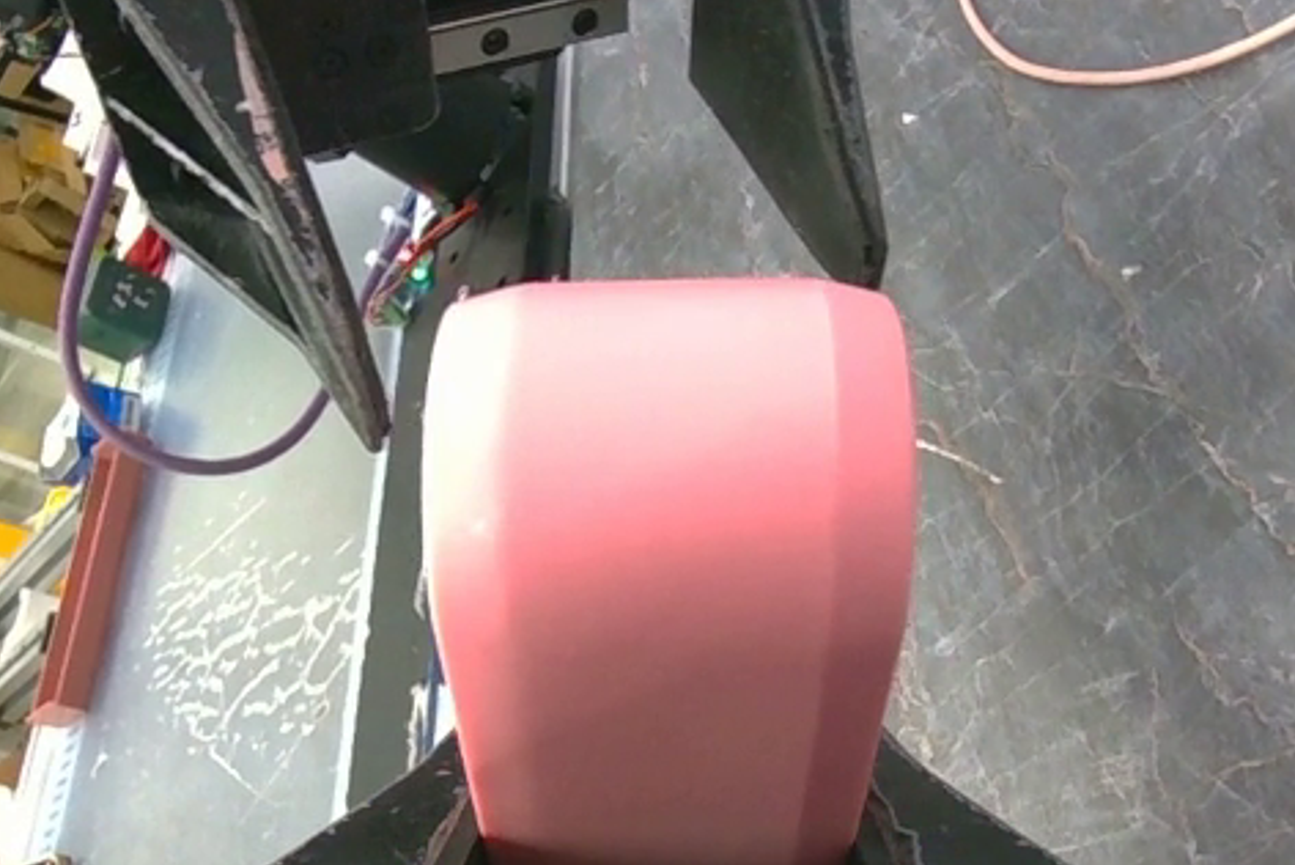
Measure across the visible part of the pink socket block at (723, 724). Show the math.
Physical size ≈ 2.8 cm
Edge pixels: (459, 724), (879, 724)
Size in the image = 879 - 459 = 420 px
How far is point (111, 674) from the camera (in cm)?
73.3
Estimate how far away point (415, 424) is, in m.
0.52
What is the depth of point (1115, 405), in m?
0.27
